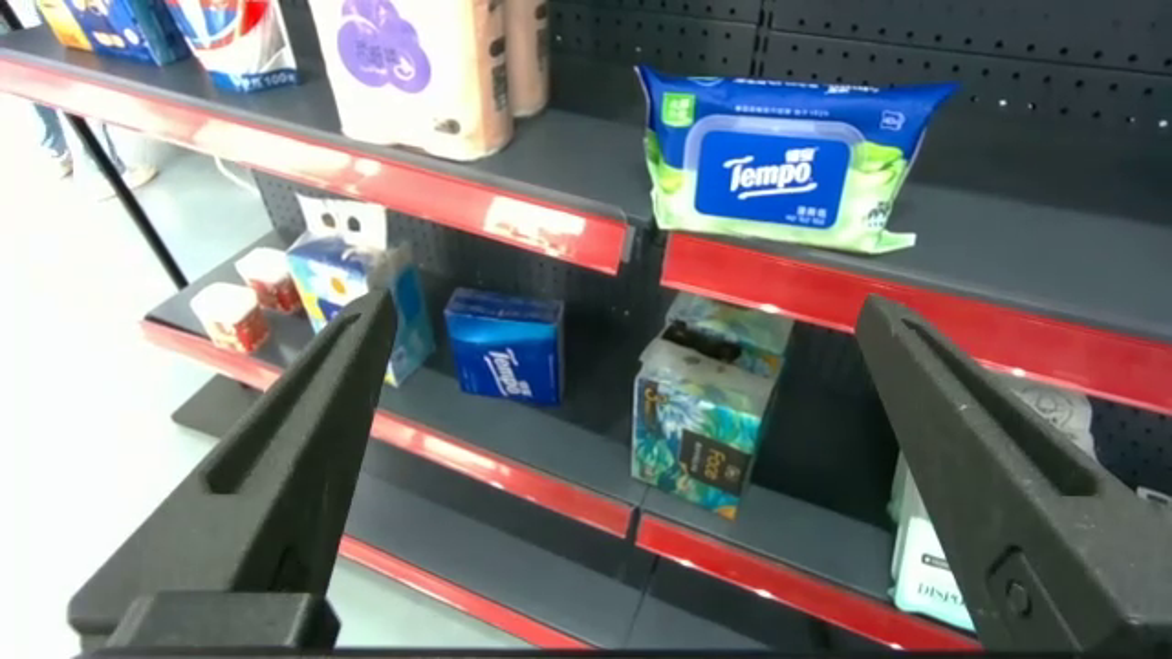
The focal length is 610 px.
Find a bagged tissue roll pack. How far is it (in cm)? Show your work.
Pixel: (779, 156)
Edges: (647, 153), (909, 168)
Size in pixels = sqrt((909 - 647)^2 + (168 - 153)^2) = 262 px
Physical size ≈ 17.0 cm
Distance = focal length * physical size / size in pixels = 610 * 17.0 / 262 = 39.6 cm
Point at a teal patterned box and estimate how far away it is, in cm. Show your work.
Pixel: (702, 399)
Edges: (634, 410), (757, 446)
Size in pixels = sqrt((757 - 634)^2 + (446 - 410)^2) = 128 px
Physical size ≈ 13.0 cm
Distance = focal length * physical size / size in pixels = 610 * 13.0 / 128 = 62.0 cm
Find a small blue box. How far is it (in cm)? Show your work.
Pixel: (502, 326)
Edges: (450, 339), (561, 354)
Size in pixels = sqrt((561 - 450)^2 + (354 - 339)^2) = 112 px
Physical size ≈ 14.1 cm
Distance = focal length * physical size / size in pixels = 610 * 14.1 / 112 = 76.8 cm
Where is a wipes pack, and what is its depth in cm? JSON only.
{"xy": [238, 63], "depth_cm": 59.6}
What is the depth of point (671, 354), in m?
0.62
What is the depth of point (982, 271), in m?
0.40
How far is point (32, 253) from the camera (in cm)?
195.0
